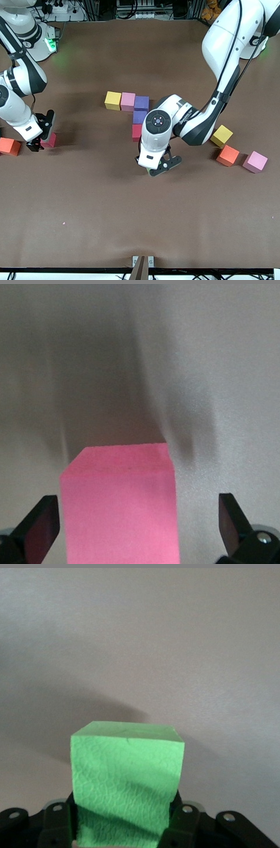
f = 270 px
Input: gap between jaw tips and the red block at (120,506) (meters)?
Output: 0.027 meters.
